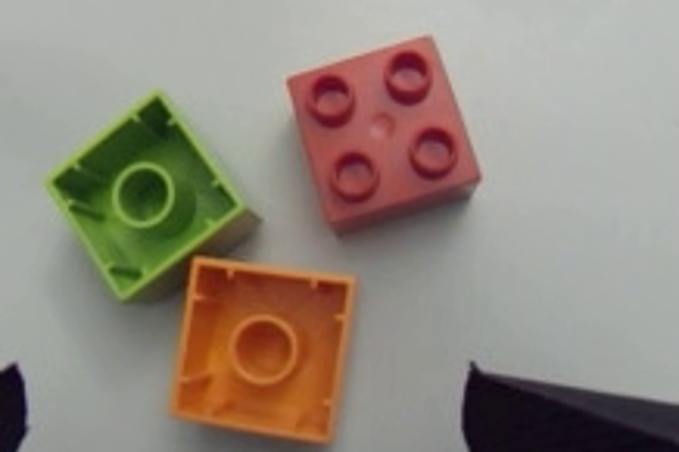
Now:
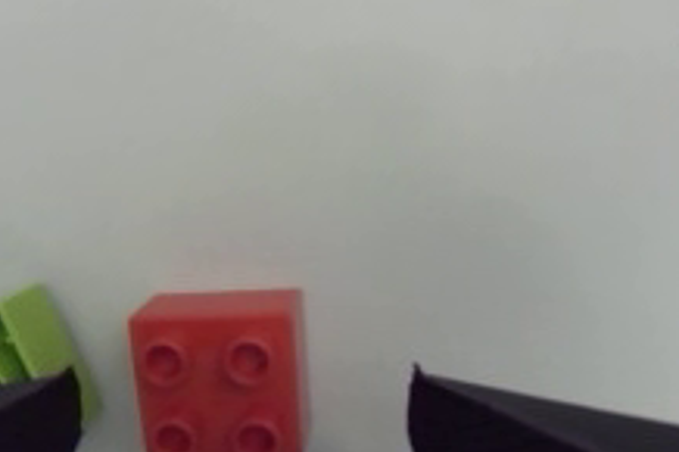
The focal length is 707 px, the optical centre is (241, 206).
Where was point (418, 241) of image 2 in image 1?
[510, 6]
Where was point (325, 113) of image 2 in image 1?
out of view
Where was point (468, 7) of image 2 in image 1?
out of view
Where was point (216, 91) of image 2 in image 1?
out of view
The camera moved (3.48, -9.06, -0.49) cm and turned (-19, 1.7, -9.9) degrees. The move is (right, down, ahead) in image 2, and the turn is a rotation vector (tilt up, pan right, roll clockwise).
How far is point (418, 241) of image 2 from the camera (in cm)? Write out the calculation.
In image 1: (510, 6)
Lens distortion: too large to triangulate
Depth by eye ≈ 13.8 cm
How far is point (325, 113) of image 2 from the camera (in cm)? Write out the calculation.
In image 1: out of view, so can't triangulate
Depth by eye ≈ 13.8 cm
